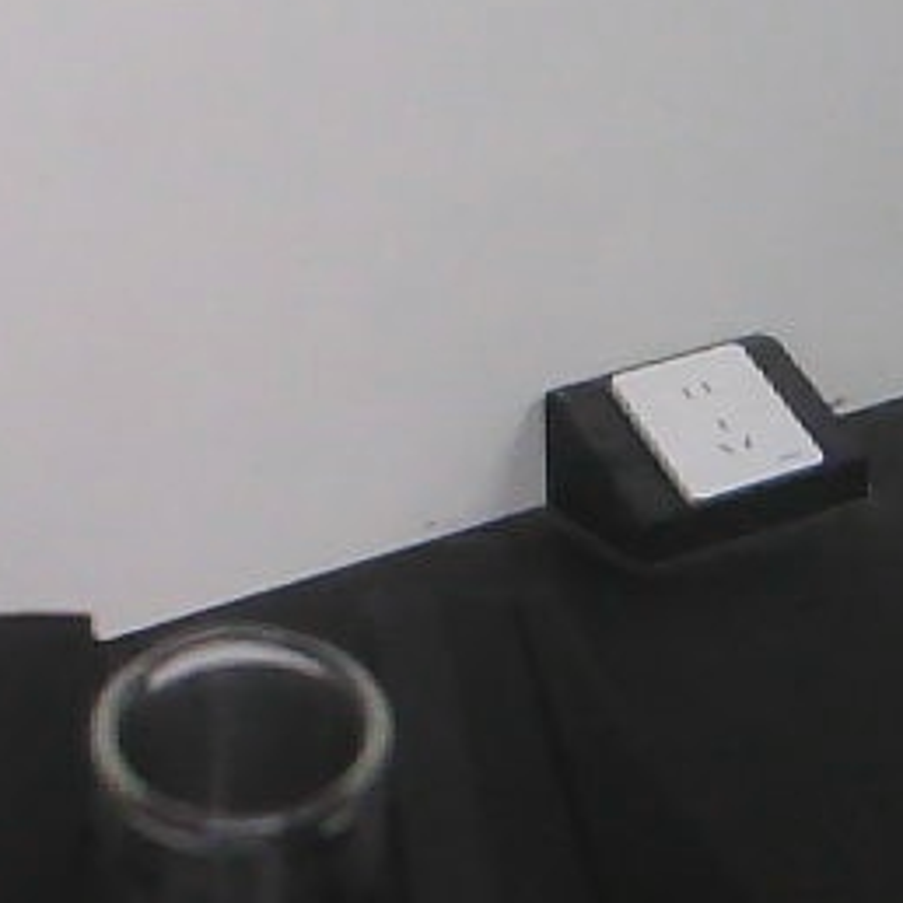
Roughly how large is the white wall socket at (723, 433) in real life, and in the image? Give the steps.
Actual size ≈ 8.2 cm
Edges: (669, 359), (758, 480)
Size in pixels = √((758 − 669)² + (480 − 359)²) = 150 px
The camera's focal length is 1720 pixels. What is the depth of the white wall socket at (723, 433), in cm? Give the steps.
Depth = focal length × actual size ÷ size in pixels = 1720 × 8.2 ÷ 150 = 94.0 cm
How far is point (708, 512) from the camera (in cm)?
89.4
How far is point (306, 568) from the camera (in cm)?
91.2
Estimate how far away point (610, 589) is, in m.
0.871
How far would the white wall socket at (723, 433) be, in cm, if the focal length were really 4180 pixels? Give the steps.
Depth = focal length × actual size ÷ size in pixels = 4180 × 8.2 ÷ 150 = 228.5 cm
